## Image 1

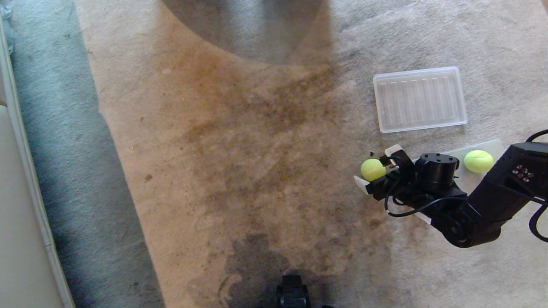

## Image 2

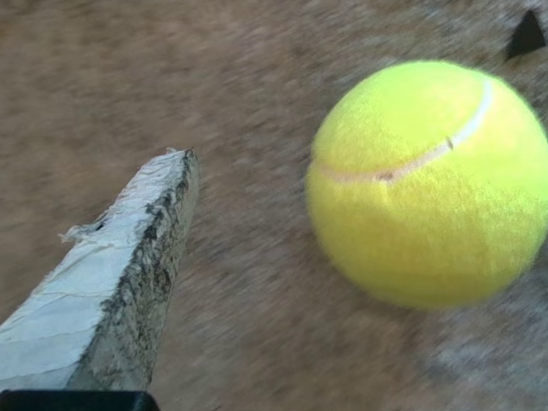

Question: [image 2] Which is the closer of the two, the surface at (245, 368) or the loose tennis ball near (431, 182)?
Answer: the loose tennis ball near (431, 182)

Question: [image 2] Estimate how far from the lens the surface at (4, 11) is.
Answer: 0.195 m

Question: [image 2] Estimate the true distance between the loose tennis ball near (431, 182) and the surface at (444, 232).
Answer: 0.013 m

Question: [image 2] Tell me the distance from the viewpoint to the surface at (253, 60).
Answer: 0.173 m

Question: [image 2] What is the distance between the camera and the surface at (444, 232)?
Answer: 0.111 m

